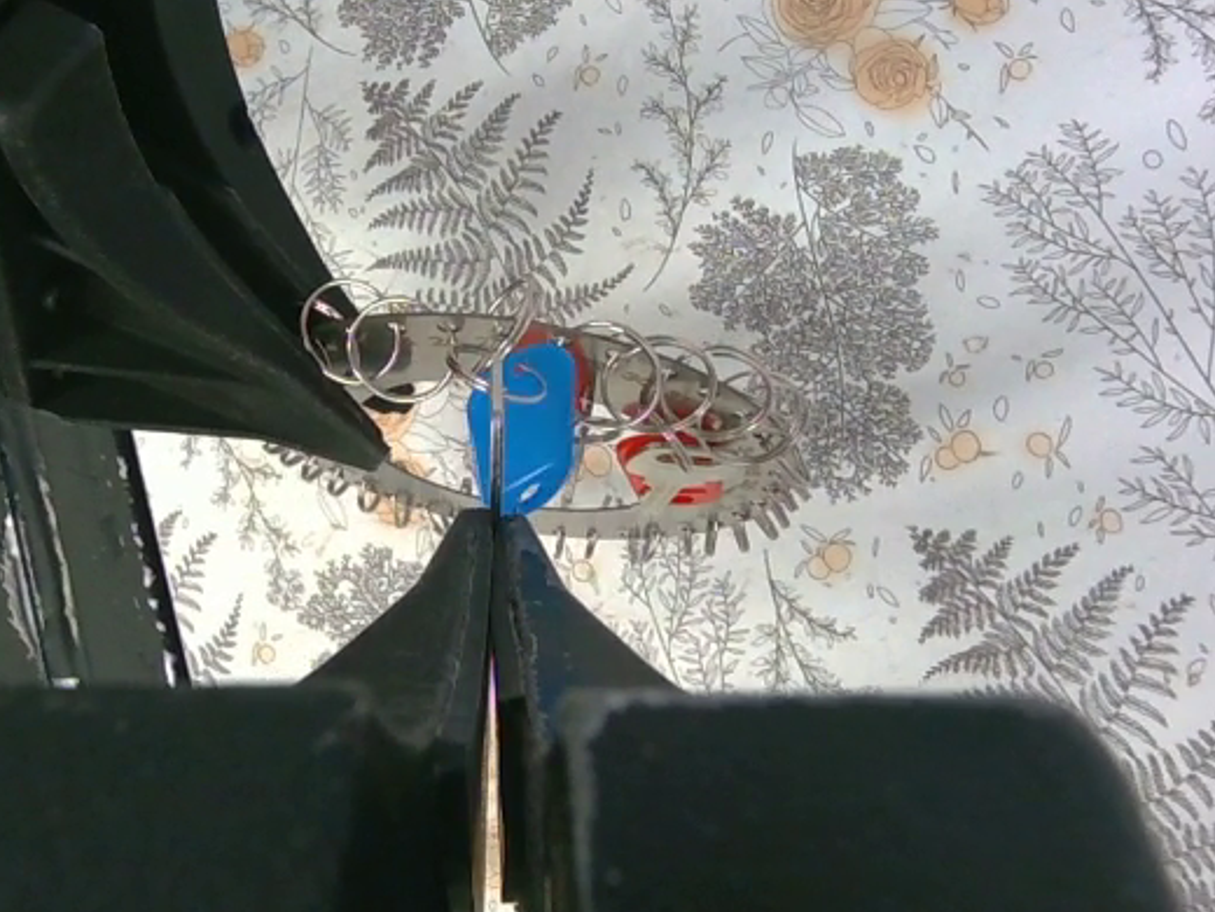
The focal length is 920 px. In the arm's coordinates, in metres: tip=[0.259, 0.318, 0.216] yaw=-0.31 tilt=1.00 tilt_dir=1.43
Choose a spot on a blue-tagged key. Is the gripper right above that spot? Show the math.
Blue-tagged key: at (540, 372)
Spot straight below the gripper: (636, 526)
Error right in the picture ≈ 0.003 m
Error up in the picture ≈ 0.030 m
Picture right, in the arm's axes = (cos(yaw), sin(yaw)) = (cos(-0.31), sin(-0.31)) = (0.952, -0.305)
Picture up, in the arm's axes = (-sin(yaw), cos(yaw)) = (0.305, 0.952)
Move = error right × picture right + error up × picture up = 0.003 × (0.952, -0.305) + 0.030 × (0.305, 0.952) = (0.012, 0.028) m
New position = tip + move = (0.259, 0.318) + (0.012, 0.028) = (0.271, 0.346) m
Length of the move = √(0.012² + 0.028²) = 0.030 m
Lined up (within 0.02 m)? 0.030 ≥ 0.02, so no
